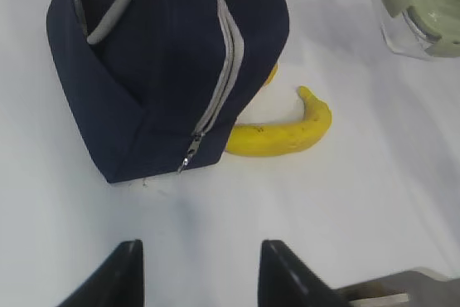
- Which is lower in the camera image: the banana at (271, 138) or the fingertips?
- The fingertips
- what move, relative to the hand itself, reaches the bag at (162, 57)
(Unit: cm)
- 2.6 centimeters to the left; 4.2 centimeters up; 18.9 centimeters forward
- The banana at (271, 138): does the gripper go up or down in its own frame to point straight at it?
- Down
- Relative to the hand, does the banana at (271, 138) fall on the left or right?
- Right
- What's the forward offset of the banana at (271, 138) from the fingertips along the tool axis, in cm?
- Approx. 35.1 centimeters
